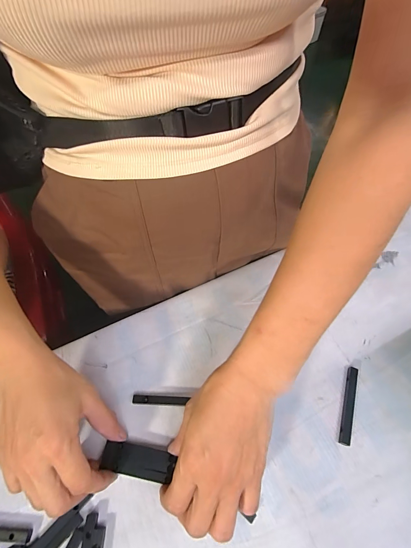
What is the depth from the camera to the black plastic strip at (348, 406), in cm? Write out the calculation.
Edge pixels: (353, 366), (343, 445)
True size parallel to the image plane ≈ 8.0 cm
Size in the image = √((353 − 343)² + (445 − 366)²) = 80 px
Focal length ≈ 290 px
Distance = focal length × true size ÷ size in the image = 290 × 8.0 ÷ 80 = 29.0 cm
